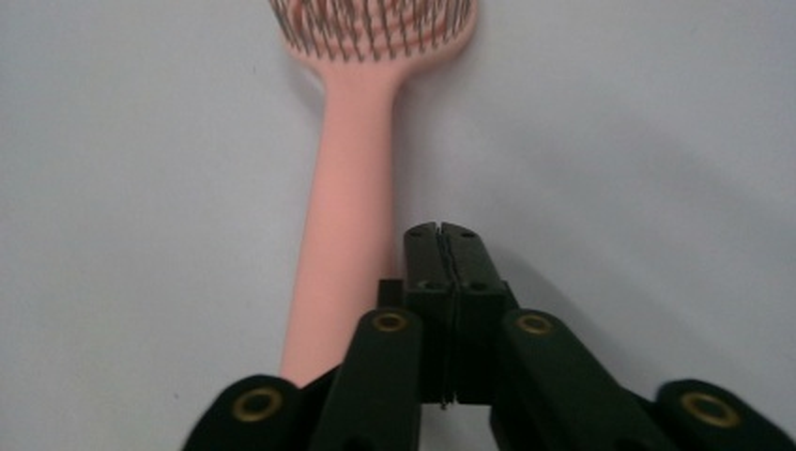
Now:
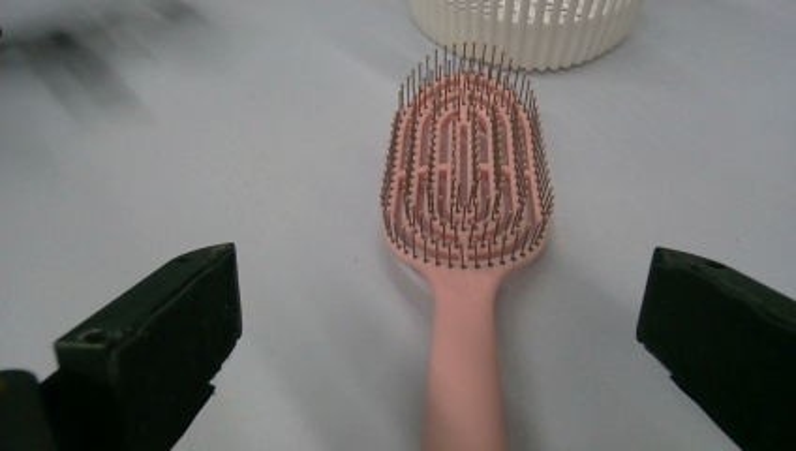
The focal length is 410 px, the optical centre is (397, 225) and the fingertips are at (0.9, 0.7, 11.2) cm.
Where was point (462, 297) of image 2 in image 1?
[356, 91]
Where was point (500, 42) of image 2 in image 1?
out of view
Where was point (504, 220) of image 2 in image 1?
[421, 5]
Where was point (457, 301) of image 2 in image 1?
[349, 96]
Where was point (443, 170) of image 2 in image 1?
out of view
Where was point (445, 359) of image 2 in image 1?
[330, 155]
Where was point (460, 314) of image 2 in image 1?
[352, 109]
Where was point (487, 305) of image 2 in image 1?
[384, 99]
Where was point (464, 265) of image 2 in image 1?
[362, 58]
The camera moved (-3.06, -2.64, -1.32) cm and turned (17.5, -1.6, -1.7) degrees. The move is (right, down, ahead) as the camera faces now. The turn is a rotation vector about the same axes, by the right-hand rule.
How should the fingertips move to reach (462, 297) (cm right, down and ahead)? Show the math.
Match in image 1: (356, 91)
Lens distortion: small
Without the rotation = (356, 91) rotated by (-17.5, 1.6, 1.7) degrees = (371, 220)
Parallax in x = 371 - 462 = -91 px
Pixels from centre = 371 - 397 = -26 px
Depth = (focal length * move right - pixels from centre * move ahead) / parallax = (410 * (-3.06) - (-26) * (-1.32)) / (-91) = (-1254.6 - 34.32) / (-91) = -1288.92 / (-91) = 14.2 cm
Right of the camera = (x - centre x) * depth / focal length = (462 - 397) * 14.2 / 410 = 2.3 cm
Down from the camera = (y - centre y) * depth / focal length = (297 - 225) * 14.2 / 410 = 2.5 cm
From the fingertips = (right, down, depth) - fingertips = (2.3, 2.5, 14.2) - (0.9, 0.7, 11.2) = (1.4, 1.8, 3.0) cm
Between the fingers? no
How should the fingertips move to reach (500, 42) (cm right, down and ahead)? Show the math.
Match in image 1: out of view, so can't triangulate
Estimated depth ~ 22.5 cm
Right of the camera = (x - centre x) * depth / focal length = (500 - 397) * 22.5 / 410 = 5.7 cm
Down from the camera = (y - centre y) * depth / focal length = (42 - 225) * 22.5 / 410 = -10.0 cm
From the fingertips = (right, down, depth) - fingertips = (5.7, -10.0, 22.5) - (0.9, 0.7, 11.2) = (4.8, -10.7, 11.3) cm
Between the fingers? no
